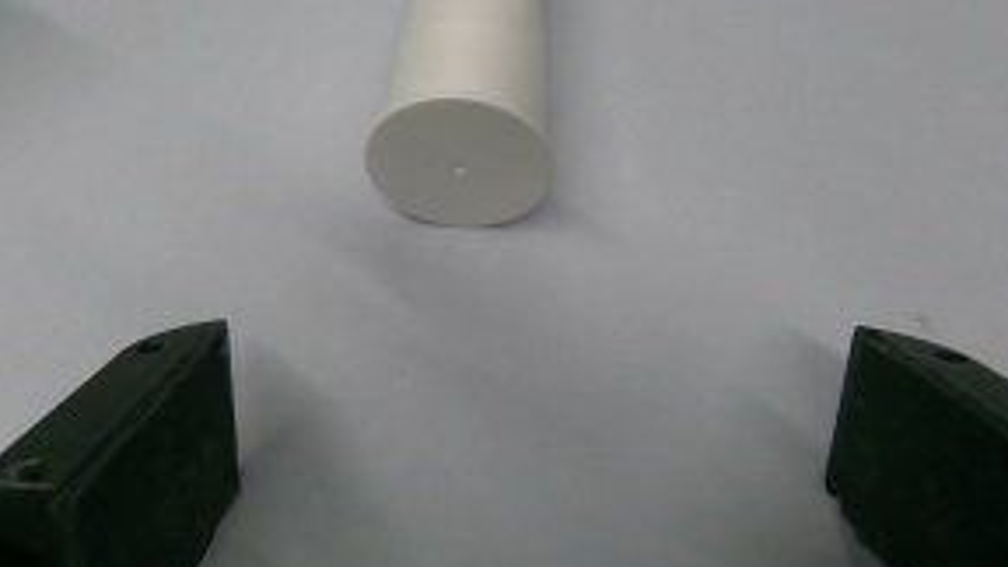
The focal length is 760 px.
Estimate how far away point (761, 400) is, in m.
0.107
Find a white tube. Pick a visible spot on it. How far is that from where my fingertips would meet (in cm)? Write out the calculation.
Where the fingertips would meet: pixel (517, 351), depth: about 11.2 cm
White tube: pixel (456, 148), depth: about 10.4 cm
Ahead = object depth - fingertip depth = 10.4 - 11.2 = -0.8 cm
Right of the fingertips: about -0.9 cm
Down from the fingertips: about -2.8 cm
Total distance = sqrt(ahead^2 + right^2 + down^2) = sqrt((-0.8)^2 + (-0.9)^2 + (-2.8)^2) = 3.0 cm
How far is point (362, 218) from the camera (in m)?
0.122
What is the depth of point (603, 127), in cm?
13.1
